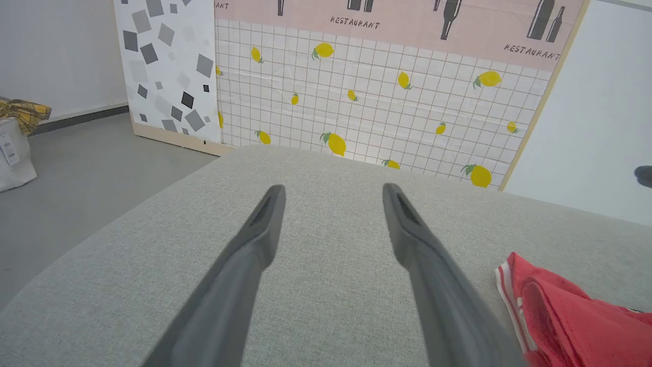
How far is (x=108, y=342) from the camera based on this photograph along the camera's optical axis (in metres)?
0.19

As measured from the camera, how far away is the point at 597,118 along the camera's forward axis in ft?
3.07

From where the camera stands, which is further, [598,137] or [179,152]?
[179,152]

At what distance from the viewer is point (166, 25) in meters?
1.05

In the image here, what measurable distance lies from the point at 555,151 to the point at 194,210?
4.460 feet

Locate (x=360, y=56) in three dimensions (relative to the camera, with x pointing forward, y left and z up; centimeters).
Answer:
(91.5, -13.2, 43.5)

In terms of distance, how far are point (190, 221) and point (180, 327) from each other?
30.0cm

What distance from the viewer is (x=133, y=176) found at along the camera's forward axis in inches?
42.78

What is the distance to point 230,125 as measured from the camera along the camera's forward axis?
118.8 cm

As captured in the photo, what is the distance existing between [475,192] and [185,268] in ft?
1.60

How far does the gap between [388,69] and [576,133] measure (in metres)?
0.83

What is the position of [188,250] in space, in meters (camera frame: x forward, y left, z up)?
(0.276, 0.153, -0.085)

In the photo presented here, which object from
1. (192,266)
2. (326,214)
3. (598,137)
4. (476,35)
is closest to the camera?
(192,266)

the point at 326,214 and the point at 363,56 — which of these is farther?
the point at 363,56

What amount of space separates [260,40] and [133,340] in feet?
3.40

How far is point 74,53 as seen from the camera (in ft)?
4.42

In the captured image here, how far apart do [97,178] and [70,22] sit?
98.0 cm

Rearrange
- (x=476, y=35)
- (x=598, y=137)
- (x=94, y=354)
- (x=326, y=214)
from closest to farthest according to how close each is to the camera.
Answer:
(x=94, y=354) < (x=326, y=214) < (x=476, y=35) < (x=598, y=137)

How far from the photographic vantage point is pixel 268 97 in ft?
3.52

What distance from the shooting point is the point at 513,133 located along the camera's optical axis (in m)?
0.89

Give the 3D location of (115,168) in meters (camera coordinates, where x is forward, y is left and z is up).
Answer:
(1.124, 0.969, 0.027)

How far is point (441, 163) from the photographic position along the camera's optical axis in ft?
3.28

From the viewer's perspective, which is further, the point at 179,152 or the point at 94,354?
the point at 179,152
